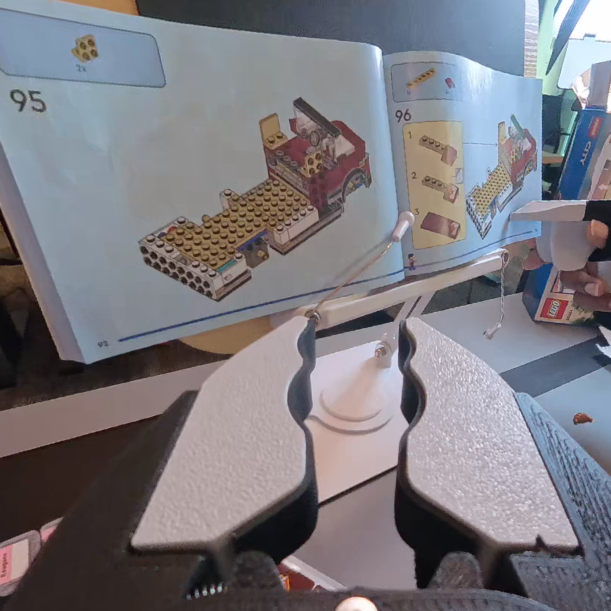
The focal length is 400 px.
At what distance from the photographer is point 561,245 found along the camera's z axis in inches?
12.35

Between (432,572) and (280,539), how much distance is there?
0.775 feet

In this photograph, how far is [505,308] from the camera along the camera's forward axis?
0.571 meters

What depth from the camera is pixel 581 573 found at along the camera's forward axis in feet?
0.163

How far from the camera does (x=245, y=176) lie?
0.202 metres

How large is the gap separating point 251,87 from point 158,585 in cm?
19.7

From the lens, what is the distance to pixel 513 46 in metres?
0.308

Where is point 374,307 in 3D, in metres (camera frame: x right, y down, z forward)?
(0.045, 0.002, 0.246)

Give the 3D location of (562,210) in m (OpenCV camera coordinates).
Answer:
(0.205, -0.074, 0.302)

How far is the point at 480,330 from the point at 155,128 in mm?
460

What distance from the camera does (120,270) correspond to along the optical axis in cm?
18.2

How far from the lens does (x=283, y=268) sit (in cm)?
21.6

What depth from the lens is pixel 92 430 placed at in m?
0.368

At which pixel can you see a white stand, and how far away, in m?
[403, 294], 0.257 m

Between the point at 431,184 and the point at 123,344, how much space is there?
196mm

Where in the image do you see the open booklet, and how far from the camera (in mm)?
(191, 162), 190 mm
